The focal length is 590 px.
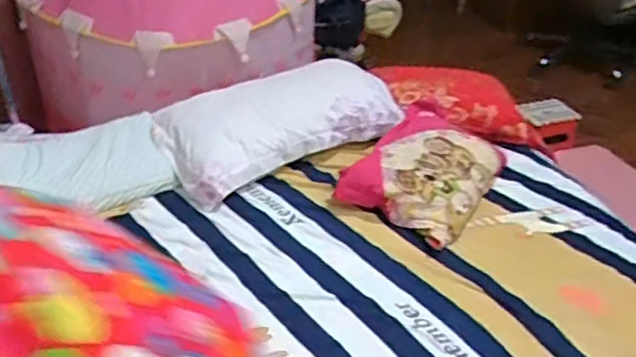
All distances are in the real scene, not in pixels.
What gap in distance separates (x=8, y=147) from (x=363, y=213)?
0.887 meters

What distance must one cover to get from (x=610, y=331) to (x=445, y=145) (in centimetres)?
57.5

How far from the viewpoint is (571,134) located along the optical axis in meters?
2.201

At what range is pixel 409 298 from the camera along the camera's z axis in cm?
126.9

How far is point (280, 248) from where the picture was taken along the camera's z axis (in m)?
1.374

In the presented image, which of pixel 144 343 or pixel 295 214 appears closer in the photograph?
pixel 144 343

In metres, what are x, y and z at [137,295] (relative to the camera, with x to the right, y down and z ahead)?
(-0.164, 0.106, 0.518)

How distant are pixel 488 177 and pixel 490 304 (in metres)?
0.408

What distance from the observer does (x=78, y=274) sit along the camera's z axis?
0.464m

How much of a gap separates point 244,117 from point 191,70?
270 mm

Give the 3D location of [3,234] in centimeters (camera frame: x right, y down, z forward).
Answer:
(-23.8, 4.2, 42.3)

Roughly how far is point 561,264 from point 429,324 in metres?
0.363

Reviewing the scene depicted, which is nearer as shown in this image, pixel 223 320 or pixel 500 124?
pixel 223 320

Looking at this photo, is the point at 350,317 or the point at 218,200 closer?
the point at 350,317

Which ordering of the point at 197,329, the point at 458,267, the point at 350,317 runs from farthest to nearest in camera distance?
1. the point at 458,267
2. the point at 350,317
3. the point at 197,329

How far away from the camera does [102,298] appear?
0.464 meters

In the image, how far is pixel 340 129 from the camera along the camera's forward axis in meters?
1.662

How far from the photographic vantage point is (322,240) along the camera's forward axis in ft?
4.627

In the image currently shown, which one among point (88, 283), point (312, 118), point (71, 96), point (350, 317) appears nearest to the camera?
point (88, 283)

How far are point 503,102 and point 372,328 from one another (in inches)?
34.82

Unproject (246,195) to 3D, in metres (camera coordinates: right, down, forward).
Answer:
(-0.188, 0.045, 1.532)

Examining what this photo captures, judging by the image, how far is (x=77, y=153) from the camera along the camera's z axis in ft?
4.814

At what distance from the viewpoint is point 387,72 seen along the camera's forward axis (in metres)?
1.839
